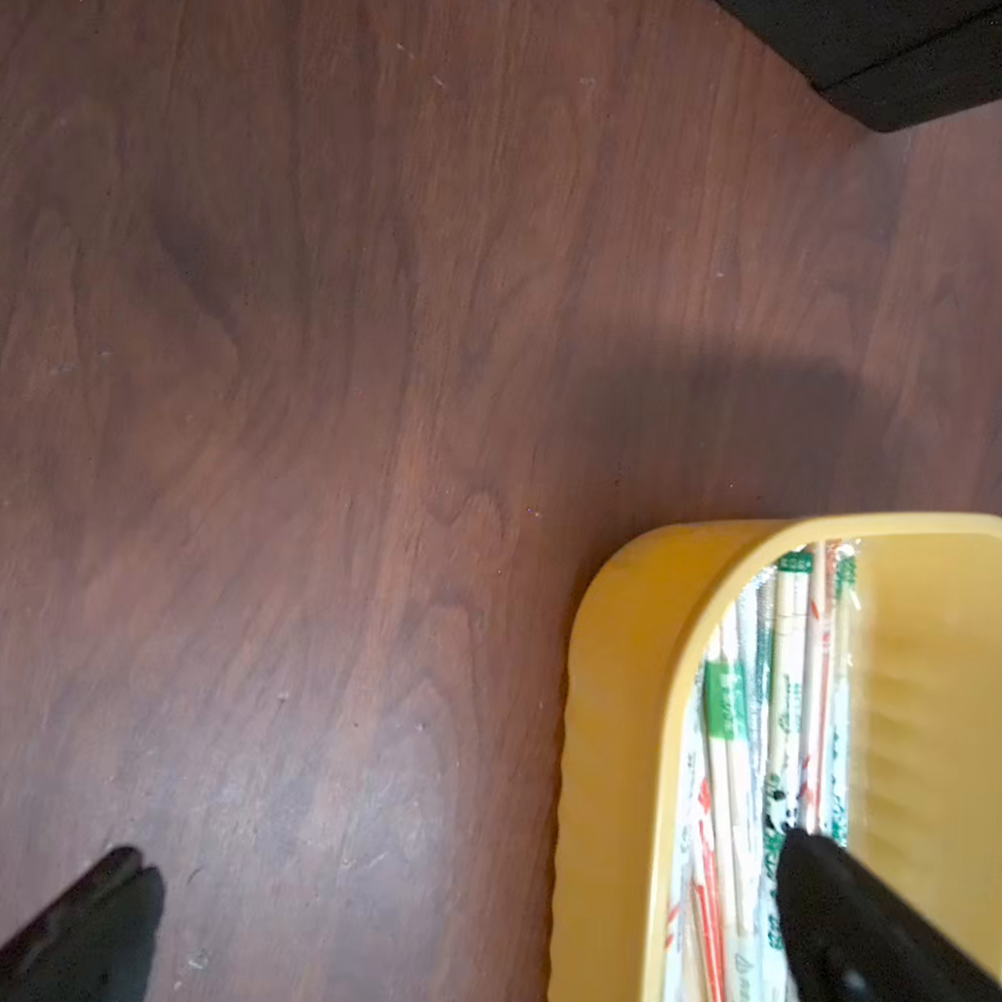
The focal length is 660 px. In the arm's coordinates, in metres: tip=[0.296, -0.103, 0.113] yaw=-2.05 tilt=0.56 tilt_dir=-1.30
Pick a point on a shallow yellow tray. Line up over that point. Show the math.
Shallow yellow tray: pixel (619, 698)
Spot straight below the gripper: (331, 637)
Offset right in the picture ~ 0.070 m
Offset up in the picture ~ -0.013 m
Picture right, in the arm's axes = (cos(yaw), sin(yaw)) = (cos(-2.05), sin(-2.05)) = (-0.461, -0.887)
Picture up, in the arm's axes = (-sin(yaw), cos(yaw)) = (0.887, -0.461)
Move = offset right * picture right + offset up * picture up = 0.070 * (-0.461, -0.887) + (-0.013) * (0.887, -0.461) = (-0.044, -0.056) m
Target = tip + move = (0.296, -0.103) + (-0.044, -0.056) = (0.252, -0.159) m
Distance to move = sqrt((-0.044)**2 + (-0.056)**2) = 0.071 m
Lined up already (within 0.02 m)? 0.071 >= 0.02, so no
